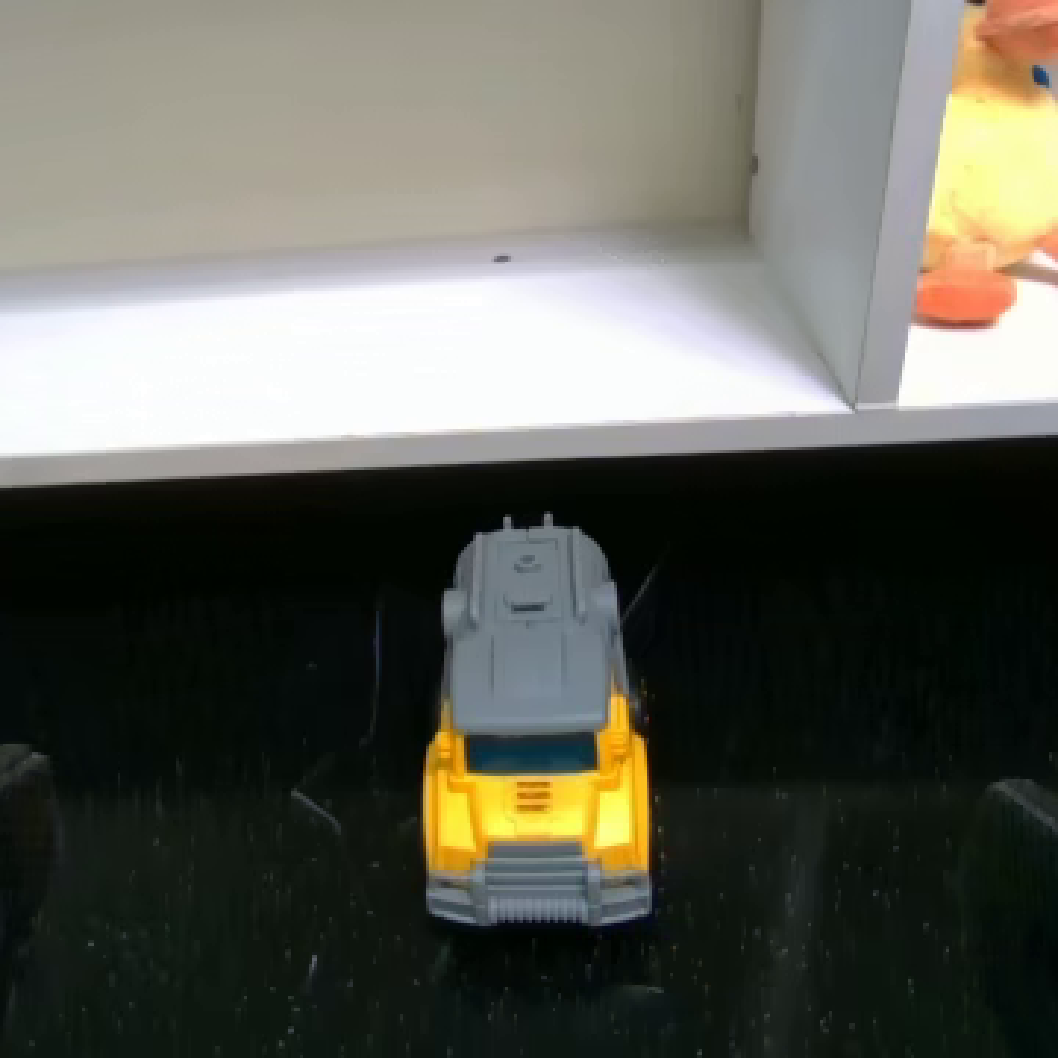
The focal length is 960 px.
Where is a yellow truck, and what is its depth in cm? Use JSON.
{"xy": [536, 789], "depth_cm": 23.1}
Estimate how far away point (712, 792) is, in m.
0.285
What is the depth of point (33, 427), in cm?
32.7
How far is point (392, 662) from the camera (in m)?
0.349
